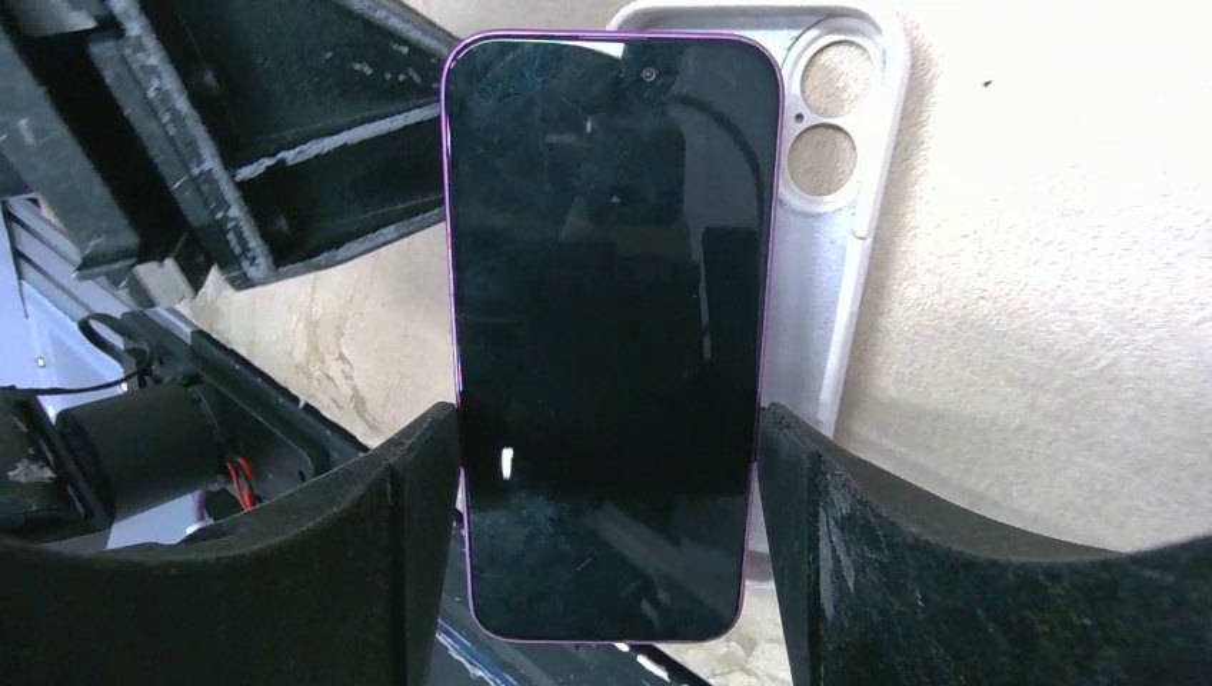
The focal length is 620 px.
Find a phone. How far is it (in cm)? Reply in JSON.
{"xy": [612, 127], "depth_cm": 13.1}
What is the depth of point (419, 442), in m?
0.115
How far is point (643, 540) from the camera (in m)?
0.151
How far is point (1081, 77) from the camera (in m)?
0.117
